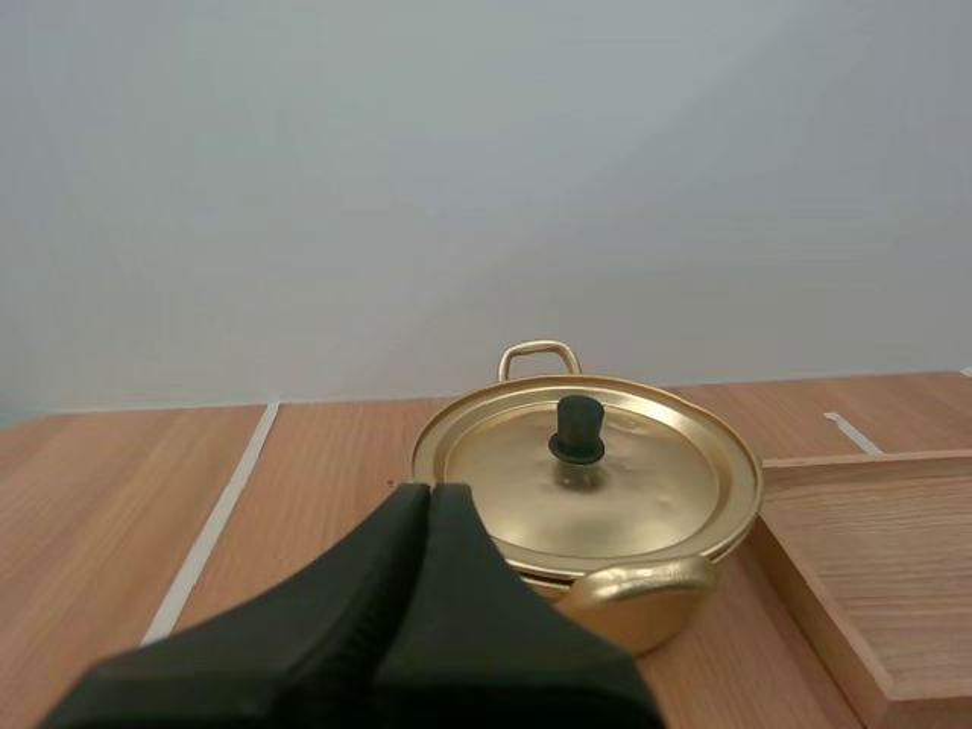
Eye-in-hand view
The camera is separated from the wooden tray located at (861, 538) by 12.8 in.
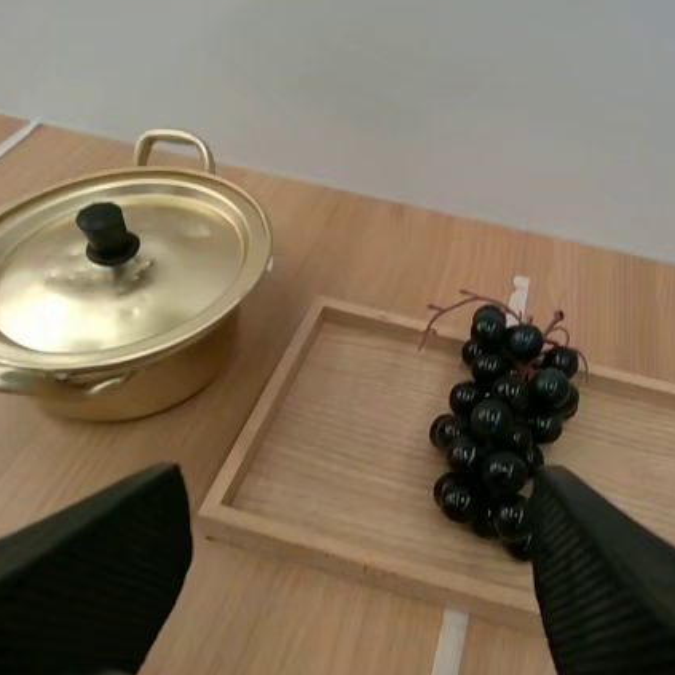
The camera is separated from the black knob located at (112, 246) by 12.8 in.
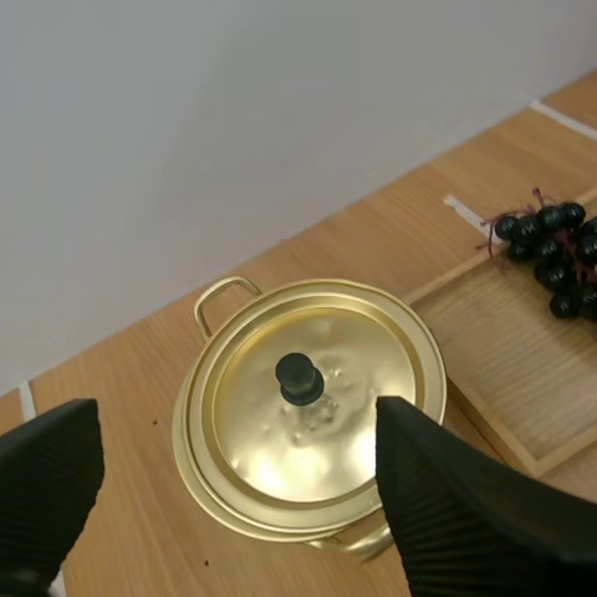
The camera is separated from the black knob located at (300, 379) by 11.1 in.
